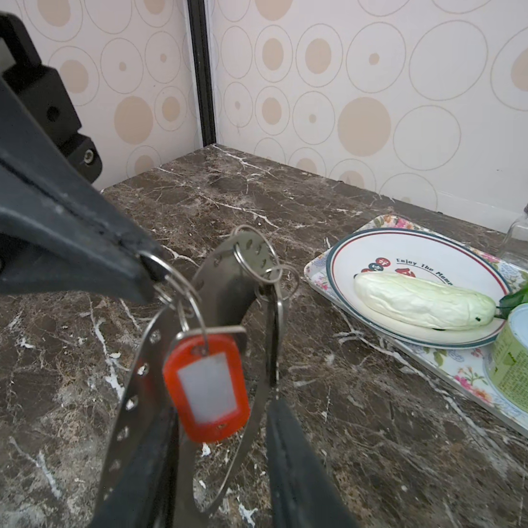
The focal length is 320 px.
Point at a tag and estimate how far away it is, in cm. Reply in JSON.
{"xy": [204, 379], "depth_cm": 8.8}
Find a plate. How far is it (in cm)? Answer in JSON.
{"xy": [421, 255], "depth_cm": 44.0}
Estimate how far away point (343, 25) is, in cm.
57.5
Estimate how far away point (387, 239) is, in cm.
46.3
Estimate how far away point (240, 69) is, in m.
0.776
